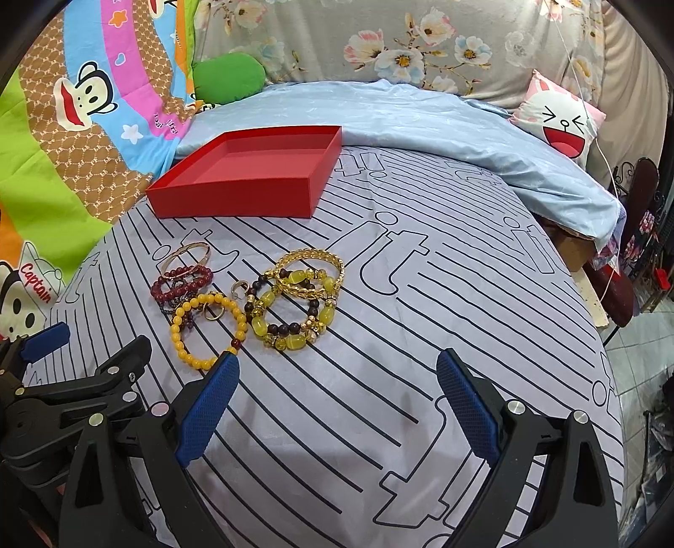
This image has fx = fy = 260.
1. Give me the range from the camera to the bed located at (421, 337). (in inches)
approximately 7.1 inches
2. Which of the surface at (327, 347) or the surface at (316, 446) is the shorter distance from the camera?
the surface at (316, 446)
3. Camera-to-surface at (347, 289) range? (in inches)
approximately 8.4 inches
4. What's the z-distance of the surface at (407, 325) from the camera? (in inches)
approximately 7.5 inches
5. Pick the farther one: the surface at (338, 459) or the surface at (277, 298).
the surface at (277, 298)
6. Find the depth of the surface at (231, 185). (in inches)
approximately 10.2 inches
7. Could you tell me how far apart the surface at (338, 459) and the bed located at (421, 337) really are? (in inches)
approximately 4.0 inches
